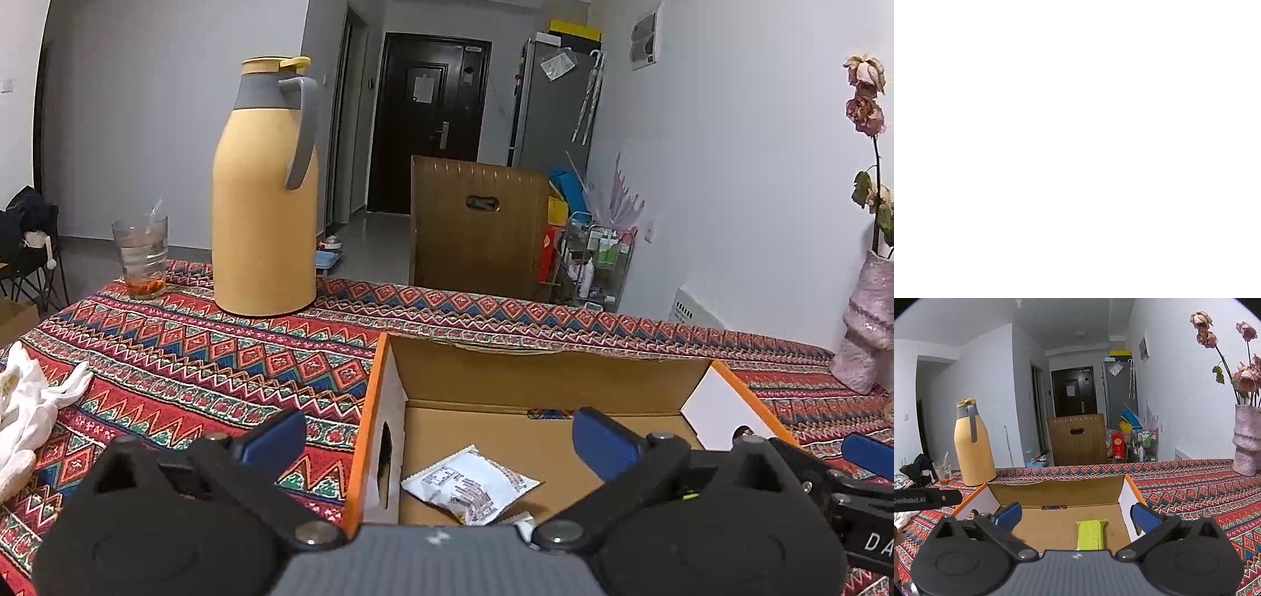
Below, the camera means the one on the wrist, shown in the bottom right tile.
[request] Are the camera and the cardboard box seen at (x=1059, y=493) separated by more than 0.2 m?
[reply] yep
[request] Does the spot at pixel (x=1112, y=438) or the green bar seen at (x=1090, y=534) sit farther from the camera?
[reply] The farther one is the spot at pixel (x=1112, y=438).
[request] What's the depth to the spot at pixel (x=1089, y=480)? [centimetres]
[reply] Depth: 34.8 cm.
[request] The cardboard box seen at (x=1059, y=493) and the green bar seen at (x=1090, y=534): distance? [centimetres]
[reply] Approximately 13.3 cm.
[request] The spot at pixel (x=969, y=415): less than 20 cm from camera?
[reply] nope
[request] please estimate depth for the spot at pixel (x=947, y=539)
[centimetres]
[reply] Somewhere near 5.2 cm.
